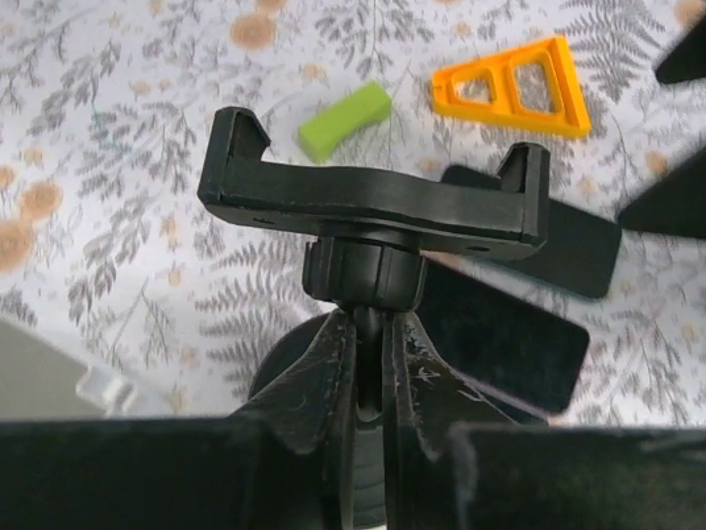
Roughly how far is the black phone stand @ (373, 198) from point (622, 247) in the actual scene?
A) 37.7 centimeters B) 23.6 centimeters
A
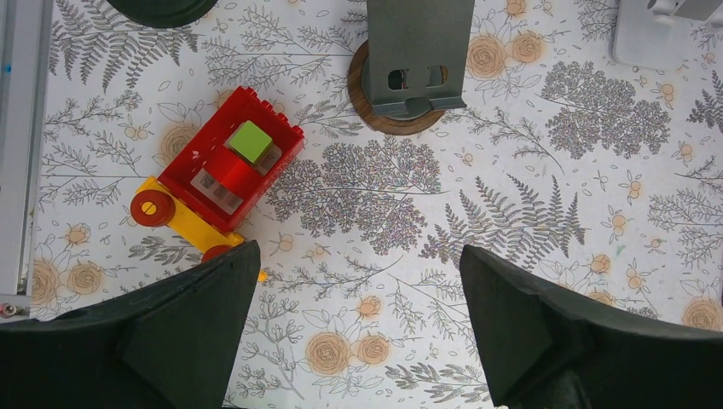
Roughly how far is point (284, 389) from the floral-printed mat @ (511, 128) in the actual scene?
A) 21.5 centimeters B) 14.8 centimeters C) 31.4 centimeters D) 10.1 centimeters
C
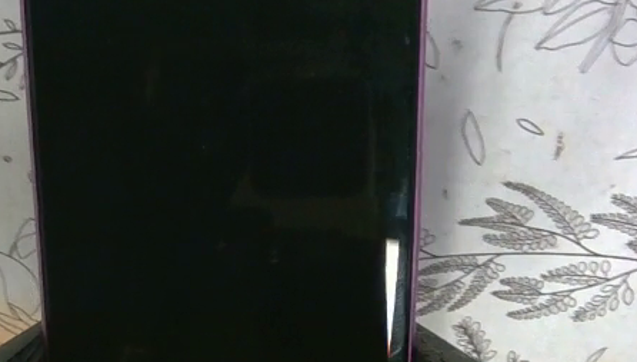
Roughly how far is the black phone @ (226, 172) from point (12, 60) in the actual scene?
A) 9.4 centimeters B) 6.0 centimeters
B
